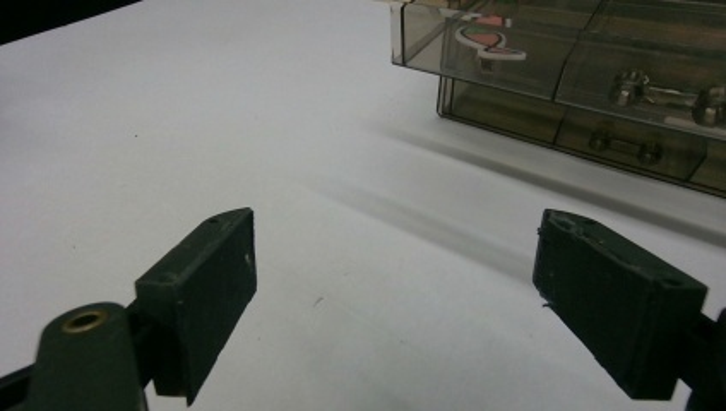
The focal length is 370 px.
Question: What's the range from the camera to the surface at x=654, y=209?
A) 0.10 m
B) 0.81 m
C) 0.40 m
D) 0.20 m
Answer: D

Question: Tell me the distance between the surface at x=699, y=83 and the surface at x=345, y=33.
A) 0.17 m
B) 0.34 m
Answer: B

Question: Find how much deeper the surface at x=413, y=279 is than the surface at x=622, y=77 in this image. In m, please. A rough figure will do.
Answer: 0.04 m.

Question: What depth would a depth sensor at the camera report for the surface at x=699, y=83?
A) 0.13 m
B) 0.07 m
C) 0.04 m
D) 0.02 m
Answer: A

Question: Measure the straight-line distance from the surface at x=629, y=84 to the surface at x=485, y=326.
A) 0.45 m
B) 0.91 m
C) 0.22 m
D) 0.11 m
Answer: D

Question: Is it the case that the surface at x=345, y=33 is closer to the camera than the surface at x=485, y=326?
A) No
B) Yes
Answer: A

